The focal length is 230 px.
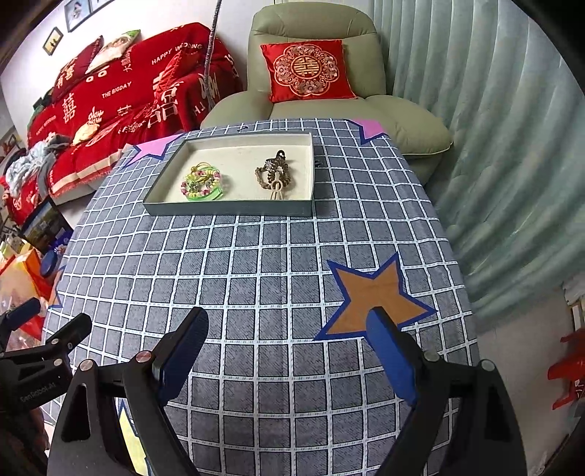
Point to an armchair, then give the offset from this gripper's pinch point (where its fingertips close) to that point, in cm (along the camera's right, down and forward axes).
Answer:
(361,64), offset (39.1, -101.9, 71.0)

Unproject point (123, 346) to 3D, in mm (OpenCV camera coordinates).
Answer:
(-226, 133, 230)

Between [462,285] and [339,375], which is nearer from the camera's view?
[339,375]

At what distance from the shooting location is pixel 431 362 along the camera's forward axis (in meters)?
0.067

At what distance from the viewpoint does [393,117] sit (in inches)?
27.80

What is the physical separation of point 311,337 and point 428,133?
0.836m

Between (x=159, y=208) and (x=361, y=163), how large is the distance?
0.389 m

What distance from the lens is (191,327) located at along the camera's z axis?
0.094 metres

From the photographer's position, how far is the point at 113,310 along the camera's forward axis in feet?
0.848

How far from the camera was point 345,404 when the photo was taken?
0.639ft

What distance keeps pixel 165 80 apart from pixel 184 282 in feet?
3.738

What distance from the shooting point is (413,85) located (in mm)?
791

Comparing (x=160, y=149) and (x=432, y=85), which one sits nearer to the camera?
(x=160, y=149)

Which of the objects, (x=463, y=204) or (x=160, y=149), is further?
(x=463, y=204)

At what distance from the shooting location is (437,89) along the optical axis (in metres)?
0.660

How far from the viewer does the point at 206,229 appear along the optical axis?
13.00 inches

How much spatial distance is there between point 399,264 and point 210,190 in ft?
1.020

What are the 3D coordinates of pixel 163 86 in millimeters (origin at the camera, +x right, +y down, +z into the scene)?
(-622, -828, 786)

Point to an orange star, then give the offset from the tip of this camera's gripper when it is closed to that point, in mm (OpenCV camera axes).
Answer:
(373,297), offset (106, 22, 133)
